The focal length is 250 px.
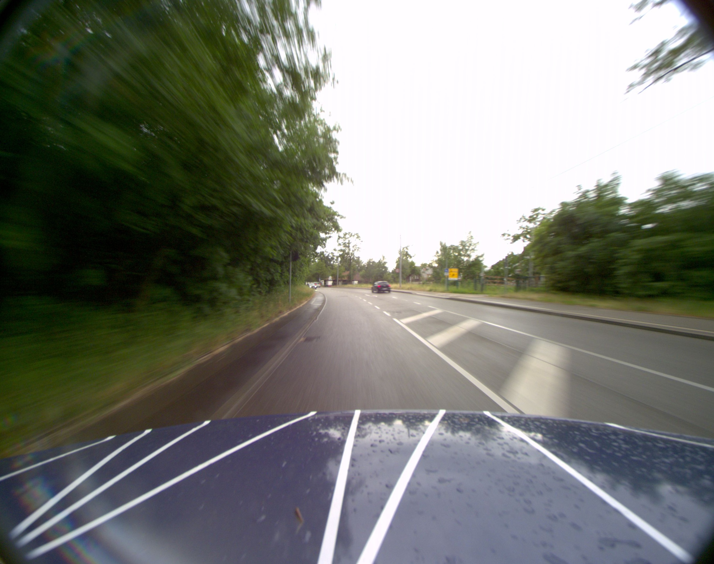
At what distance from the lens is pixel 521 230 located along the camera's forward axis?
2181 inches

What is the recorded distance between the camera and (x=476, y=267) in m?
31.9

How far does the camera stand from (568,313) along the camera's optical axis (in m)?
9.92

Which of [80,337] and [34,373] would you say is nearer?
[34,373]

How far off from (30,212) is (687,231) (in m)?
18.6

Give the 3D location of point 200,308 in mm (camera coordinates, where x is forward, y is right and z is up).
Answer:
(7584, -4790, -703)

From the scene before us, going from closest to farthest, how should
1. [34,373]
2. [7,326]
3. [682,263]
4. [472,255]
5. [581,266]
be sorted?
[34,373] < [7,326] < [682,263] < [581,266] < [472,255]

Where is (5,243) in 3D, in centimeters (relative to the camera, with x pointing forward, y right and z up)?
(277, -390, 46)

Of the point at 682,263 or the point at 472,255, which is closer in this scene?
the point at 682,263

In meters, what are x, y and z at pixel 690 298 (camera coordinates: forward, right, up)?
(9.09, 12.05, -0.50)

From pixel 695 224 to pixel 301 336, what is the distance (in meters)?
15.5

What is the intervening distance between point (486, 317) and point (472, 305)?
15.0 feet

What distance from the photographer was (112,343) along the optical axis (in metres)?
4.83

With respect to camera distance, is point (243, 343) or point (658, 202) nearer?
point (243, 343)

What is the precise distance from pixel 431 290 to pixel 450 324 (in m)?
21.5

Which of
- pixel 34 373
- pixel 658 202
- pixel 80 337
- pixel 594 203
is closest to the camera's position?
pixel 34 373

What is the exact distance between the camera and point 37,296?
5323mm

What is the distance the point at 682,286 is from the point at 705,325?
3159 millimetres

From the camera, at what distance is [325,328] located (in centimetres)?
907

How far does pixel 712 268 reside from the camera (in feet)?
29.3

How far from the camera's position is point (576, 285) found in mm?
14238

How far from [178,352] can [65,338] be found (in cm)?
158

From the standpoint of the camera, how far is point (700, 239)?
9166mm
